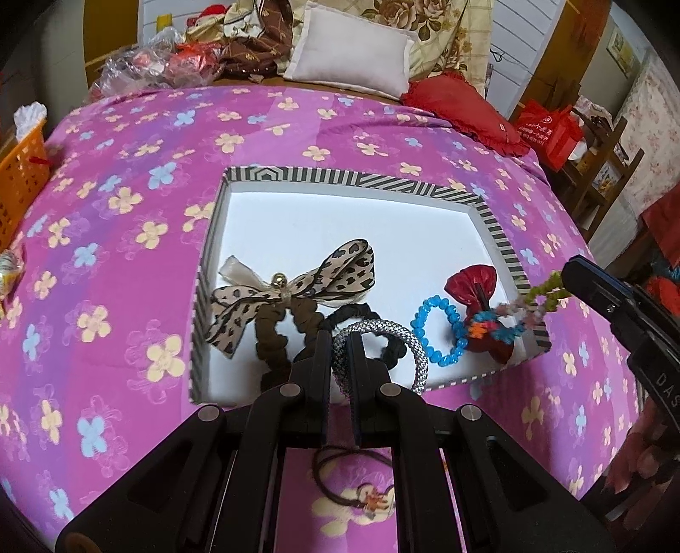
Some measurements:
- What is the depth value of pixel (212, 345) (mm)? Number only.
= 164
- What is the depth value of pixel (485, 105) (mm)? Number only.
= 576
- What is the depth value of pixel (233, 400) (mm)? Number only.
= 161
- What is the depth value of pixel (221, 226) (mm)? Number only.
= 226
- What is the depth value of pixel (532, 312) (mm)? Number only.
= 122
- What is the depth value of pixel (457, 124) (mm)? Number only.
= 558
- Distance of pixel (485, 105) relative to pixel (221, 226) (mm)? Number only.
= 823
